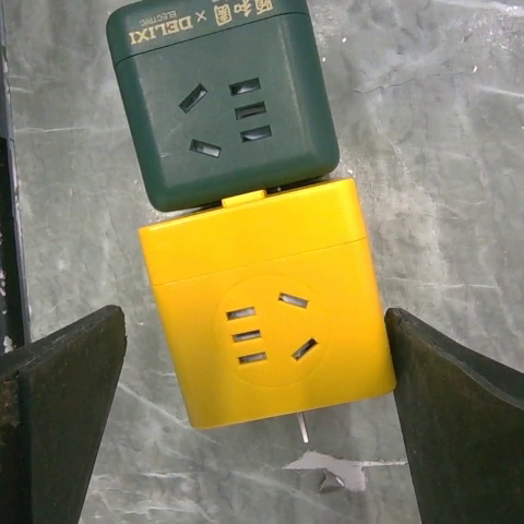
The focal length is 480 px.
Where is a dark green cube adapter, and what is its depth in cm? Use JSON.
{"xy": [215, 59], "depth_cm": 12.7}
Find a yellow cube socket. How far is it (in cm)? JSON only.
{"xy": [260, 266], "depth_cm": 12.2}
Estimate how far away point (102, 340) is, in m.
0.130
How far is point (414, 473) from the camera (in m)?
0.119
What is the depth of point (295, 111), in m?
0.126
